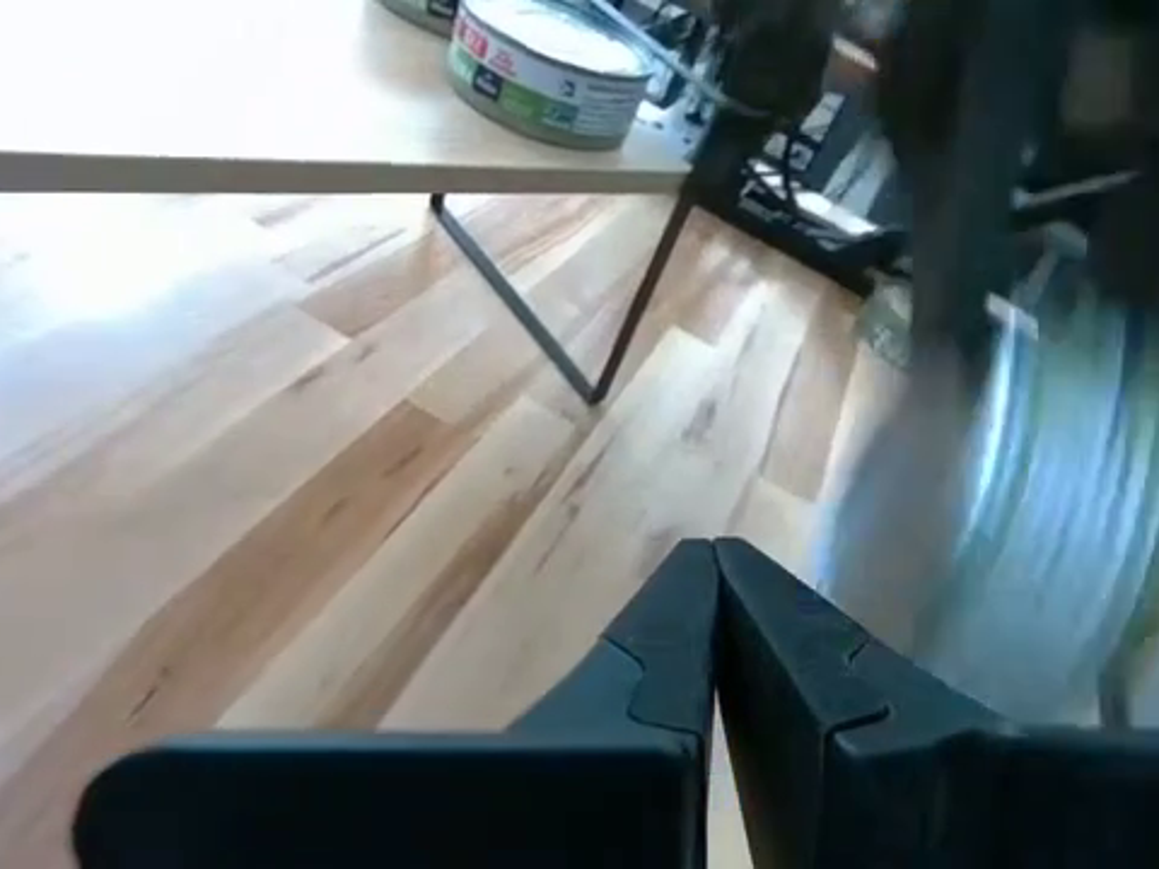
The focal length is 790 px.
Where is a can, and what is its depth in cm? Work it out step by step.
Position in the image: (549, 71)
Edge pixels: (452, 40), (642, 98)
Size in the image = sqrt((642 - 452)^2 + (98 - 40)^2) = 199 px
Real size: about 8.0 cm
Depth = focal length * real size / size in the image = 790 * 8.0 / 199 = 31.8 cm
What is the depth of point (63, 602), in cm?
26.6
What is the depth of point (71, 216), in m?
0.398
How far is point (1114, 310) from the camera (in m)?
0.151
